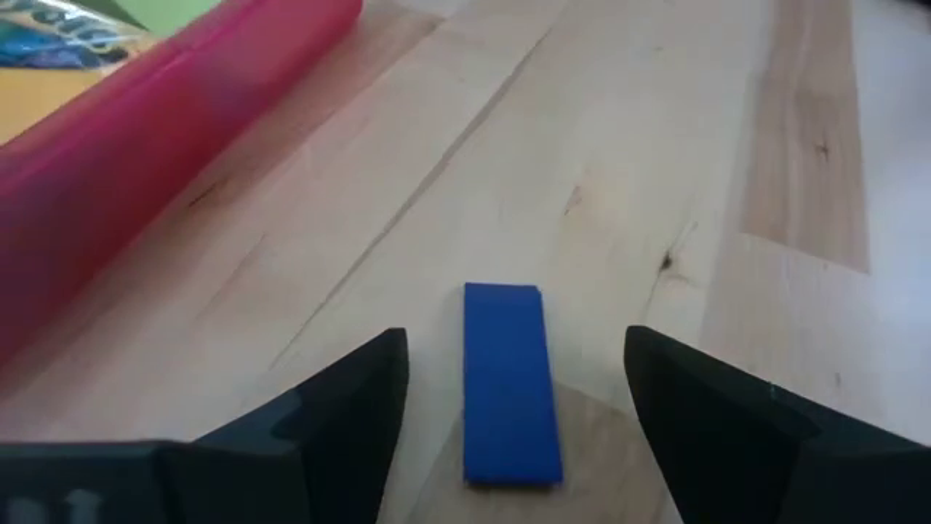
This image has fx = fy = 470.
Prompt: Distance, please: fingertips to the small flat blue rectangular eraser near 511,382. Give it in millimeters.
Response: 7 mm

